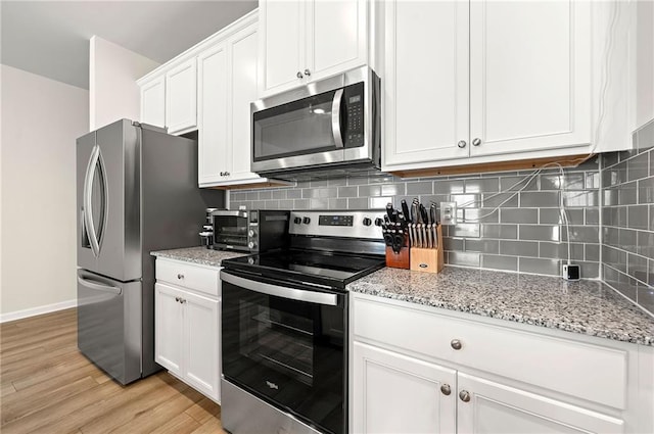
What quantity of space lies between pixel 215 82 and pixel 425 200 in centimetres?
176

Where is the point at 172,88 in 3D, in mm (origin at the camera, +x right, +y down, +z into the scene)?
(-1337, -1112, 2543)

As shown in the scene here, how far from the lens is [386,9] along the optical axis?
143 centimetres

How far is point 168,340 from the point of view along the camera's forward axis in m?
2.00

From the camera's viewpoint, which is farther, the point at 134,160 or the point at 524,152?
the point at 134,160

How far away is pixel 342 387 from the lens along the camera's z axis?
1199 mm

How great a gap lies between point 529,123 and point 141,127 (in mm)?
2327

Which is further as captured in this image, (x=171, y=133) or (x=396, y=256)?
(x=171, y=133)

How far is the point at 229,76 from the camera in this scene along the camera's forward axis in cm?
213

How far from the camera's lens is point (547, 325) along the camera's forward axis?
0.83 meters

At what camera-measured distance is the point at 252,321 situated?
4.91 ft

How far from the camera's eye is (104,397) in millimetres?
1905

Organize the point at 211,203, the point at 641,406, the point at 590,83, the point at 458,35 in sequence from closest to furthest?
the point at 641,406 → the point at 590,83 → the point at 458,35 → the point at 211,203

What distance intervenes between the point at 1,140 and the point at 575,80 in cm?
493

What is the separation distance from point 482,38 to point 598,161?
28.7 inches

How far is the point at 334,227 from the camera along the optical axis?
6.14 ft

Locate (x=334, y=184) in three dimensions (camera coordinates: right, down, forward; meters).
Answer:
(0.05, -0.22, 2.01)

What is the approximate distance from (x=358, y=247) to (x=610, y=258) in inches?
43.9

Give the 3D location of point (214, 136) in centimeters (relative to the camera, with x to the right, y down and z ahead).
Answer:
(-86, -61, 224)

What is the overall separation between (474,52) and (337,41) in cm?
66

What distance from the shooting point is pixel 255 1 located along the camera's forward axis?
2.26 metres

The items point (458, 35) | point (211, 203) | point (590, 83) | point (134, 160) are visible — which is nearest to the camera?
point (590, 83)

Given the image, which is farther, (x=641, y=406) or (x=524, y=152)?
(x=524, y=152)
